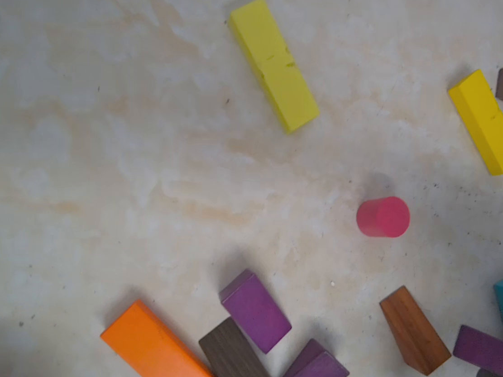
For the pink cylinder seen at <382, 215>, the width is 28 mm.
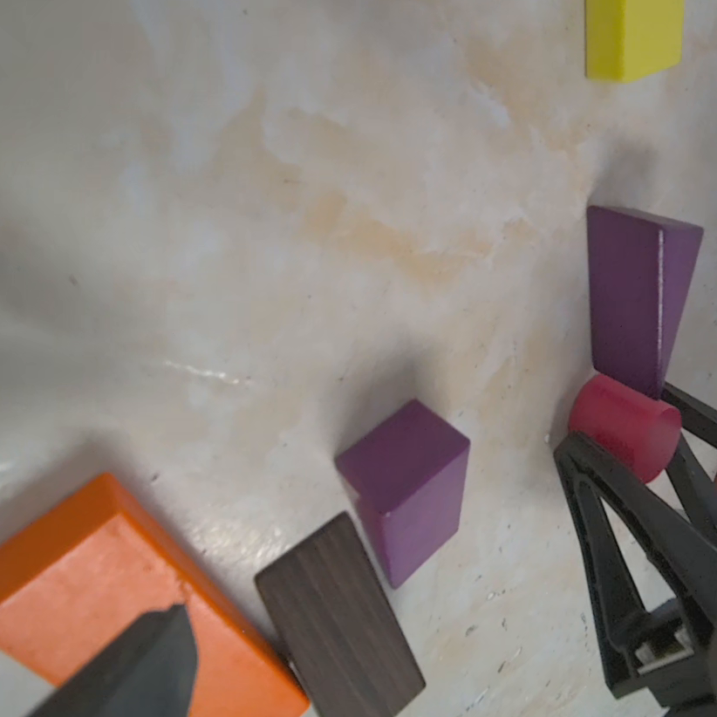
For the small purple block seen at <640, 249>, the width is 30 mm.
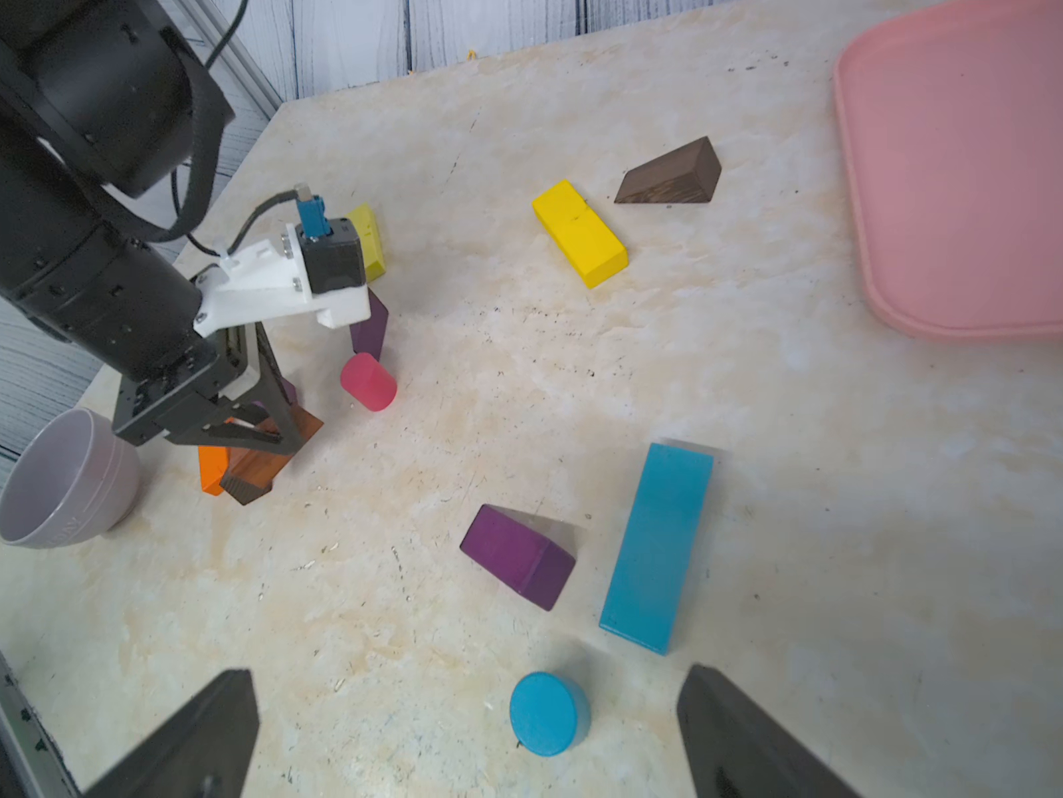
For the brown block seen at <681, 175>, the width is 32 mm.
